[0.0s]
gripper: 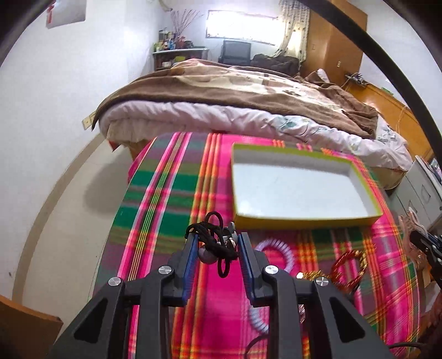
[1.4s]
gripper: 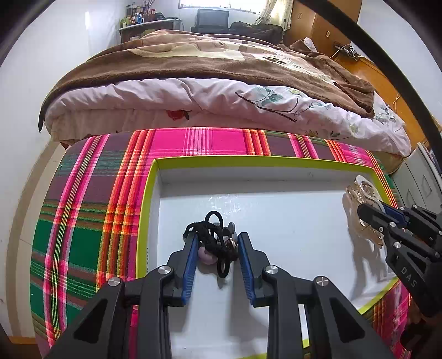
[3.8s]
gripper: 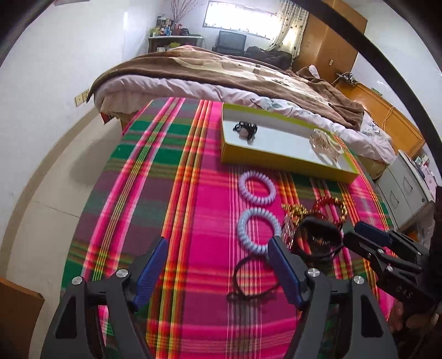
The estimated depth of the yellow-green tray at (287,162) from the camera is 9.4 inches.
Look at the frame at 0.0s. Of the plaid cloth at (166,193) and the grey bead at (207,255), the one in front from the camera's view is the grey bead.
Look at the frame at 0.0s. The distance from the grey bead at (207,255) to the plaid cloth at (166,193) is 6.2 inches.
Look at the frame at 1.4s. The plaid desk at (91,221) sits 5.0 inches from the camera.
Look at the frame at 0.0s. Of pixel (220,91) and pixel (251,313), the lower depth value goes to pixel (251,313).
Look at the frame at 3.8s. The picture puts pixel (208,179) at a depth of 8.6 inches.
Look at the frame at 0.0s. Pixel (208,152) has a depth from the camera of 12.5 inches.
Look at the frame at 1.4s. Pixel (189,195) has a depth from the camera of 6.0 inches.
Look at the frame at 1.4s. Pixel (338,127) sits 17.4 inches from the camera.
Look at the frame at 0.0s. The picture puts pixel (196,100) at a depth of 23.8 inches.
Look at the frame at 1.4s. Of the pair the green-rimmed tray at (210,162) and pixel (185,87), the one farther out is pixel (185,87).
